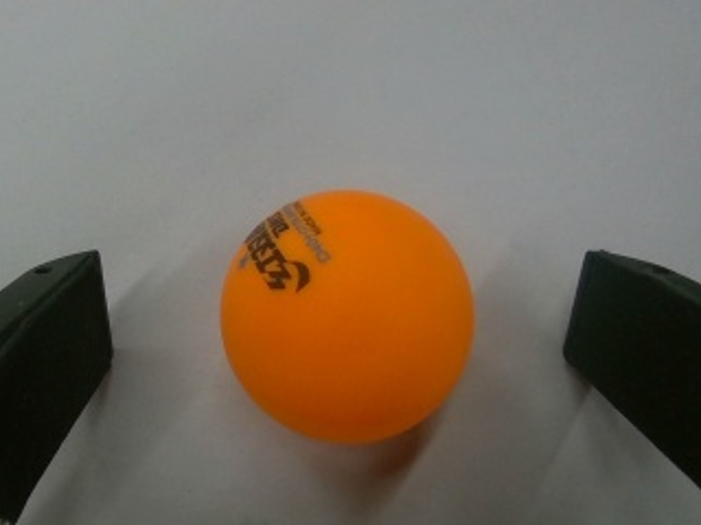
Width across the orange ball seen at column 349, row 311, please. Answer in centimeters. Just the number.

3.7

